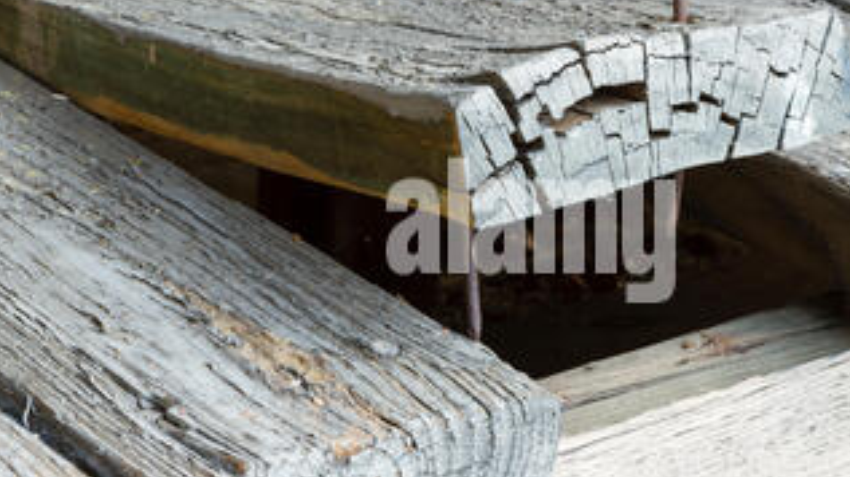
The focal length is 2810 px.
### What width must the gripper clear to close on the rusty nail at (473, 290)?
0.004 meters.

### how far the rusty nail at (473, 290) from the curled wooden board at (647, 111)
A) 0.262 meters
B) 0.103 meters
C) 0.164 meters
B

